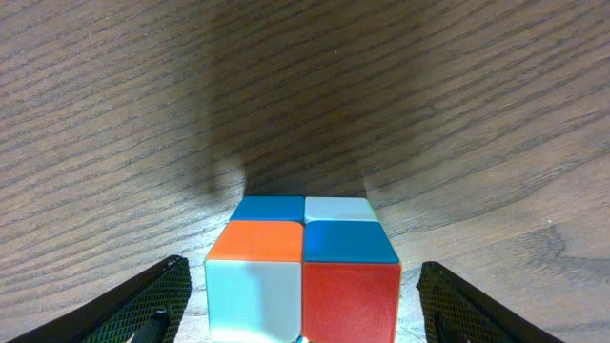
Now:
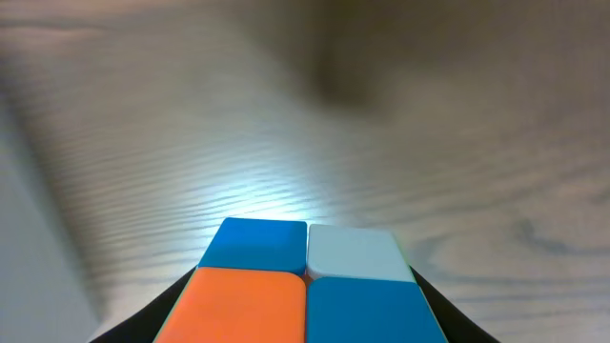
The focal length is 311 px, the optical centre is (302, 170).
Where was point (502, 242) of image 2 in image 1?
[514, 269]
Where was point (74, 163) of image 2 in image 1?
out of view
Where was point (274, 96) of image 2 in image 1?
[100, 75]
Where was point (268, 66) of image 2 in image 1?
[78, 25]
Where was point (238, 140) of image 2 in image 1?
[61, 153]
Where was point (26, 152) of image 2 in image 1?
out of view
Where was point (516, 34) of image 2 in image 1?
out of view
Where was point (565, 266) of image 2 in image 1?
out of view
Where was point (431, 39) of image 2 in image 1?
out of view
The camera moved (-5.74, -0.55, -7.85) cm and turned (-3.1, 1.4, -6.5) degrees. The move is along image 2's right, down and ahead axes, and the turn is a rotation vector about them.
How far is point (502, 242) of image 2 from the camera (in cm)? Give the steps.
Same point in image 1: (514, 269)
Lens distortion: small
Corrected for the turn = (514, 269) rotated by (3.1, -1.4, 6.5) degrees = (488, 271)
Shift in y = 271 - 242 = 29 px
Pixels from centre = 271 - 170 = 101 px
Depth = (focal length · move down - pixels from centre · move ahead) / shift = (311 · (-0.55) - 101 · (-7.85)) / 29 = (-171.05 - (-792.85)) / 29 = 621.8 / 29 = 21.4 cm
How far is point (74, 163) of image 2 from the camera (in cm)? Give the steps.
Same point in image 1: out of view, so can't triangulate
Depth by eye ≈ 20.6 cm
